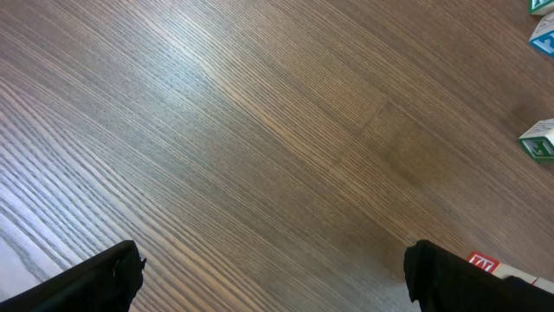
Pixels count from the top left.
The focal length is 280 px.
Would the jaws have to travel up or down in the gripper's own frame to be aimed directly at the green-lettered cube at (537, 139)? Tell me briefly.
It's down in the gripper's frame.
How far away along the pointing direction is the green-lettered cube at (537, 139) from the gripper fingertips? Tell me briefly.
Looks like 18.1 cm.
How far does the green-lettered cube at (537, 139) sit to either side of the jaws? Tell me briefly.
It comes to 25.3 cm to the right.
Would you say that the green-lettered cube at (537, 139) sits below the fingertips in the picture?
No.
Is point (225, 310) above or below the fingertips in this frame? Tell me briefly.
In the frame, point (225, 310) is below the fingertips.
